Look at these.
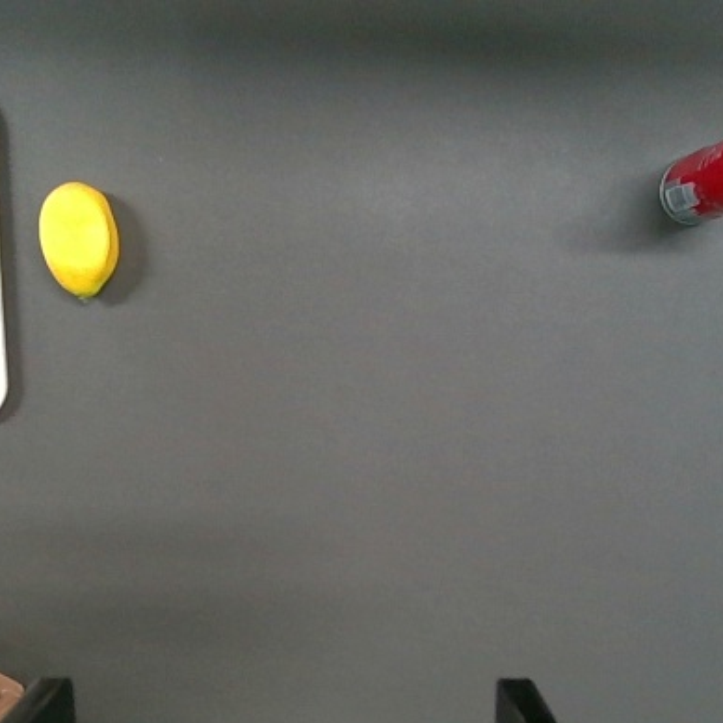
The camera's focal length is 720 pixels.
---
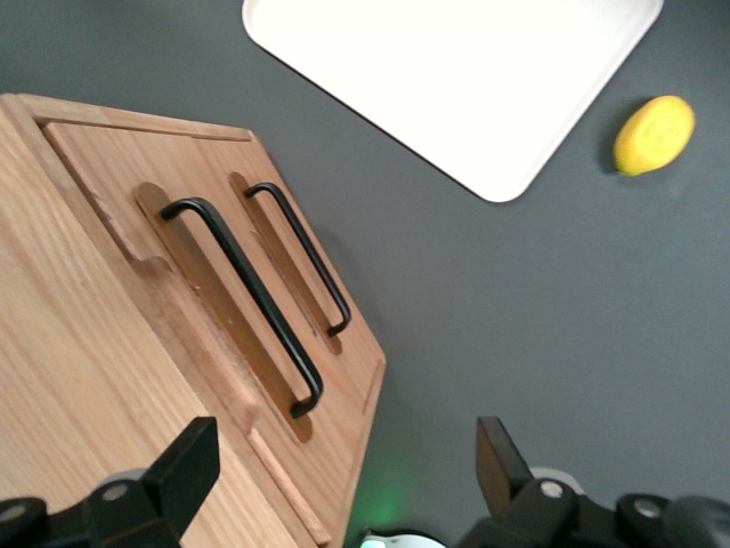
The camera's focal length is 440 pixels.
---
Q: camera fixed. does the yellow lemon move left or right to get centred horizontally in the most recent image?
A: Left.
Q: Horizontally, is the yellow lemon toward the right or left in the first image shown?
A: Left.
